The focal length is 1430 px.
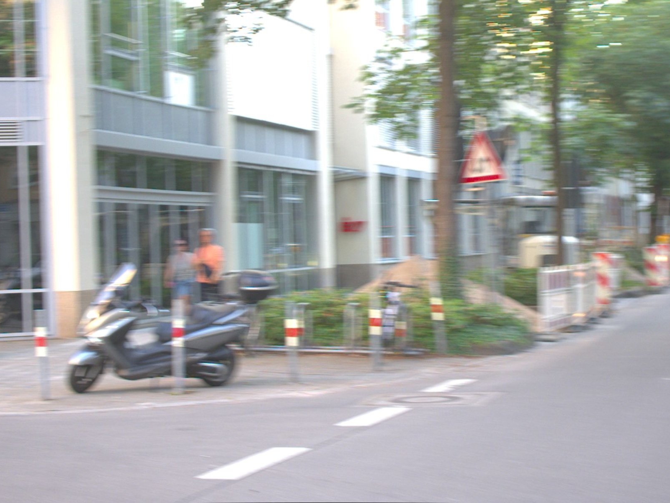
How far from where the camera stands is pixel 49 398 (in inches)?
586

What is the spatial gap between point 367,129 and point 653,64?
34.1ft

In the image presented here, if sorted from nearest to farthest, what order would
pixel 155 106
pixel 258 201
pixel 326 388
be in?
pixel 326 388 → pixel 155 106 → pixel 258 201

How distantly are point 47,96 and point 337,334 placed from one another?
6114mm

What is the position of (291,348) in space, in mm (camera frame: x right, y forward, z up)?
(-586, 19330, -1295)

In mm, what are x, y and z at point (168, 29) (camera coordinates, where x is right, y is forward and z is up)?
(-3284, 28302, 4358)

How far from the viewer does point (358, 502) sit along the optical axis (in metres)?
8.07

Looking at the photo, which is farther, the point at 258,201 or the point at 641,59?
the point at 641,59

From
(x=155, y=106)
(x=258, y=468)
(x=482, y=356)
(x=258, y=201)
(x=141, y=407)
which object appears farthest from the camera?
(x=258, y=201)

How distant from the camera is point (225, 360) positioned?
15806mm

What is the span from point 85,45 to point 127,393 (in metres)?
8.43

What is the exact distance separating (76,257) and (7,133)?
7.12 ft

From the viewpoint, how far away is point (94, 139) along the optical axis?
881 inches

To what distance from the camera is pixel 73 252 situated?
2224 cm

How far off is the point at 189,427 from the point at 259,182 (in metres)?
22.0

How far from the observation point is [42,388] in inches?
624

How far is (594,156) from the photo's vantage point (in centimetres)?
3693

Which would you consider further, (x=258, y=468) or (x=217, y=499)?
(x=258, y=468)

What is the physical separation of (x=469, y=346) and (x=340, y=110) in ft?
53.8

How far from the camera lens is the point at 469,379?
15.9 m

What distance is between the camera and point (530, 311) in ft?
80.2

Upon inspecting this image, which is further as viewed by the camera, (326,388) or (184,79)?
(184,79)

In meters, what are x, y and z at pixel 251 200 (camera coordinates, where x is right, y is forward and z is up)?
(-1.73, 29.50, 1.04)
